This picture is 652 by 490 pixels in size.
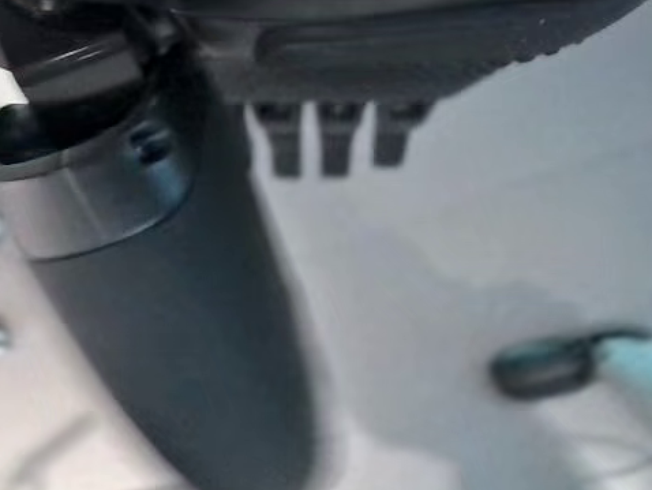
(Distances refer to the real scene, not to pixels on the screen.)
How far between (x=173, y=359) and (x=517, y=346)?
55.9 cm

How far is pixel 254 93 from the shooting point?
0.08 metres

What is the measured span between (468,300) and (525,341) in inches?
3.16

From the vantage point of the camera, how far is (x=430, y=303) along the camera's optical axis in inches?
22.71

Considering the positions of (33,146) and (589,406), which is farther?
(589,406)

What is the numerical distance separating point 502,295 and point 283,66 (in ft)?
1.83

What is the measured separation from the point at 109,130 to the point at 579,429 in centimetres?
61.1

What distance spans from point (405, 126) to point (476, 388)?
412 millimetres

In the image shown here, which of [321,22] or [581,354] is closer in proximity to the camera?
[321,22]

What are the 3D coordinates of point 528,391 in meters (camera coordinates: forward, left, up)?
(0.535, -0.243, -0.176)

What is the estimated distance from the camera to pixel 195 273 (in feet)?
0.20

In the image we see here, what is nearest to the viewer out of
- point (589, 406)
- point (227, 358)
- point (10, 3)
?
point (10, 3)

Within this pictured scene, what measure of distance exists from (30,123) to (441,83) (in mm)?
65

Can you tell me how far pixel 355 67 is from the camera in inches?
2.63

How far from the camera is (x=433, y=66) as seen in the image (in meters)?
0.07

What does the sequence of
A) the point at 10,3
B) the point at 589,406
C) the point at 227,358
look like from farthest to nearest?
the point at 589,406 → the point at 227,358 → the point at 10,3

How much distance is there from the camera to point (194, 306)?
6.4cm

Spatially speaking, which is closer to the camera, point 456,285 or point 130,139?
point 130,139

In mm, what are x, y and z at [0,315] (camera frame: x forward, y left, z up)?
(769, 649, -142)

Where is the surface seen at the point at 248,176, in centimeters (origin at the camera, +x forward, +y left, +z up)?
(6.8, 1.3, 1.1)

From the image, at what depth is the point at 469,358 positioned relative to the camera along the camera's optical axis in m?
0.55

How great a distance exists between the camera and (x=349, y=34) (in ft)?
0.20

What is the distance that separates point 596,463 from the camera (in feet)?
1.67
